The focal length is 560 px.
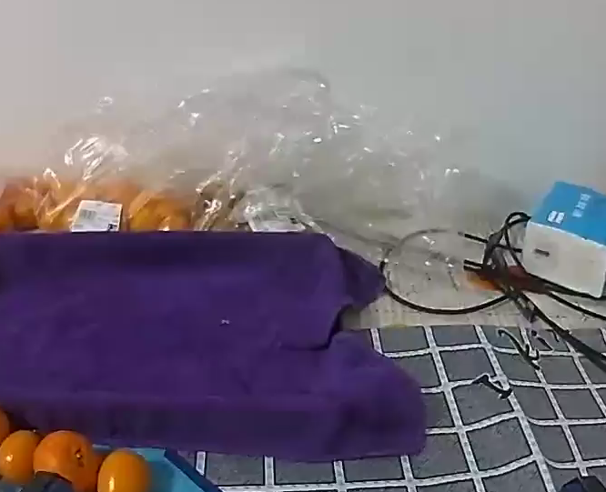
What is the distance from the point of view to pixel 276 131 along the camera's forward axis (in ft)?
1.87

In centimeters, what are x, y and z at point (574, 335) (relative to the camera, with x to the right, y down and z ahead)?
(23.8, 7.3, 44.6)

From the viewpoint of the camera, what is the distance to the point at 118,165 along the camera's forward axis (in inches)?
22.33

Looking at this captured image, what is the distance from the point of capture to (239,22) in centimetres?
55.5

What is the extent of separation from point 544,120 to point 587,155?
0.07m

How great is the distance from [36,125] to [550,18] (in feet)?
1.95

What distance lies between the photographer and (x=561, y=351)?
425 mm

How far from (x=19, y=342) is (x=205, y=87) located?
0.32 metres

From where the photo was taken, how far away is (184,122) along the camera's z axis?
0.57m

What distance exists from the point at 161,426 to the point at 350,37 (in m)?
0.43

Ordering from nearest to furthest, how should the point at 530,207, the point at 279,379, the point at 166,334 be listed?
the point at 279,379, the point at 166,334, the point at 530,207

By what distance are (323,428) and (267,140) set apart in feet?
1.08

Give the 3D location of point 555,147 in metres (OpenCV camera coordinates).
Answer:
(0.297, -0.123, 0.614)

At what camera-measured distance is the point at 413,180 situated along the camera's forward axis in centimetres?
56.0

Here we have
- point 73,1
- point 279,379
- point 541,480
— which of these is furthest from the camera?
point 73,1

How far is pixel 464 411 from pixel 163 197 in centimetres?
36.2

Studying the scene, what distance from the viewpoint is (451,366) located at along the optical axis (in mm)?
399

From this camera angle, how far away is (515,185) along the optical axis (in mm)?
637

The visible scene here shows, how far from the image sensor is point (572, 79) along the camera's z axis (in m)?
0.57

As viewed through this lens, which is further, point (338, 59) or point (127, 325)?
point (338, 59)

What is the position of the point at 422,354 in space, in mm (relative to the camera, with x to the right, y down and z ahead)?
(91, 81, 413)

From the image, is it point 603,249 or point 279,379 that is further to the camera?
point 603,249

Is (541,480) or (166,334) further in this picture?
(166,334)
